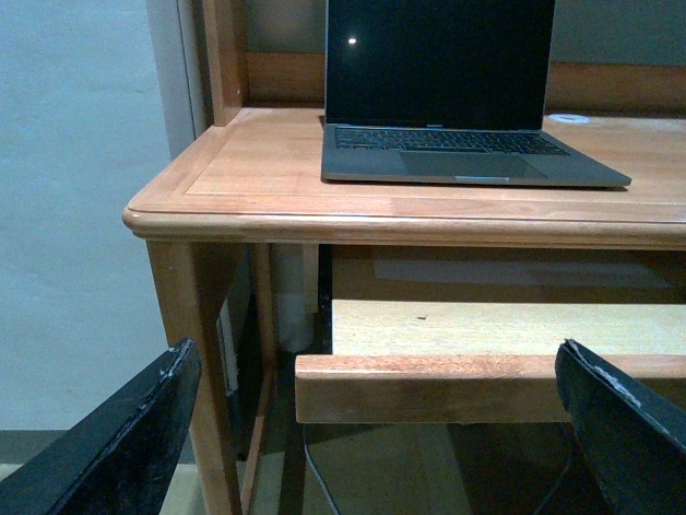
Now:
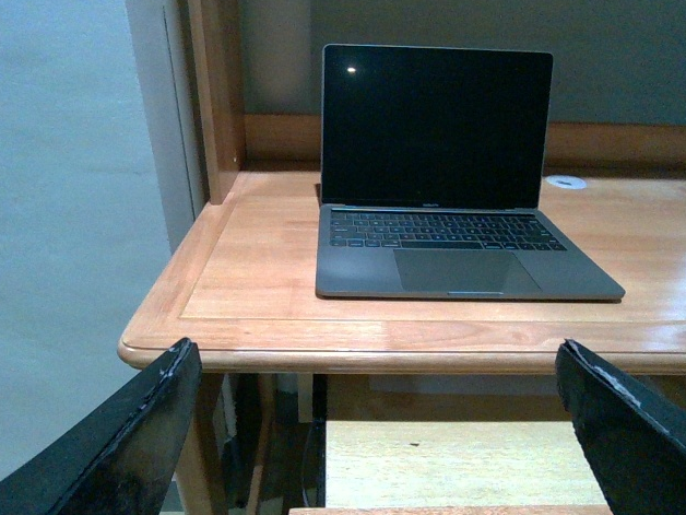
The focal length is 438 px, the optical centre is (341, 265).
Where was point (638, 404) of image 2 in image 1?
on the gripper
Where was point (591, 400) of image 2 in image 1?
on the gripper
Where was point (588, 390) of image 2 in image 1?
on the gripper
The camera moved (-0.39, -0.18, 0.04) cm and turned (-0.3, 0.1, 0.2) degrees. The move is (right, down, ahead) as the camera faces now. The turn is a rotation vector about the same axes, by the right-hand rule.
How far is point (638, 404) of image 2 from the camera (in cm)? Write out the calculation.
In image 1: it moves with the camera, so can't triangulate
Depth by eye ≈ 7.6 cm
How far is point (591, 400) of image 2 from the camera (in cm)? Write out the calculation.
In image 1: it moves with the camera, so can't triangulate
Depth by eye ≈ 8.6 cm
